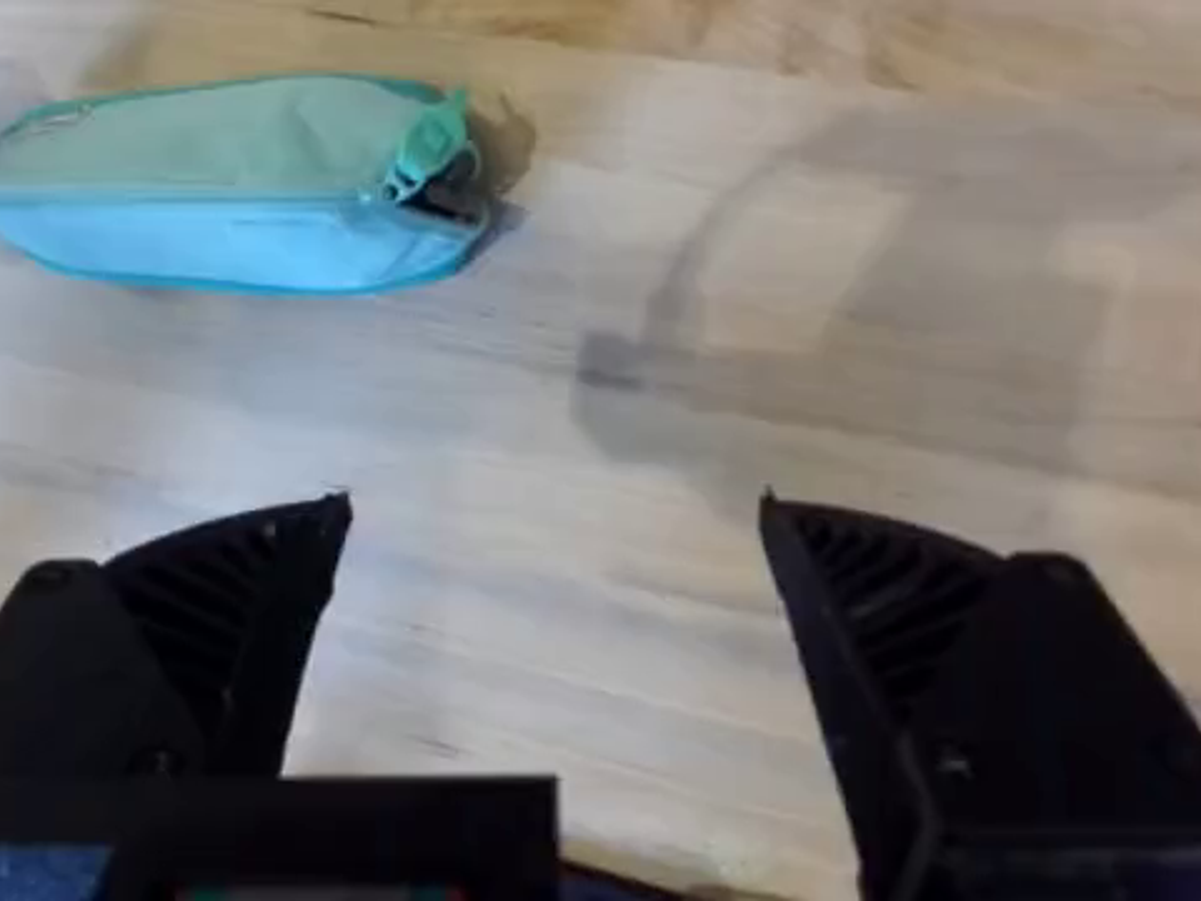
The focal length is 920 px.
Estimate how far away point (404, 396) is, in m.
0.42
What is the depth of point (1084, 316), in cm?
35.0
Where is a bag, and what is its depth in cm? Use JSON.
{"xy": [213, 186], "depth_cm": 32.3}
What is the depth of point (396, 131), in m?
0.32
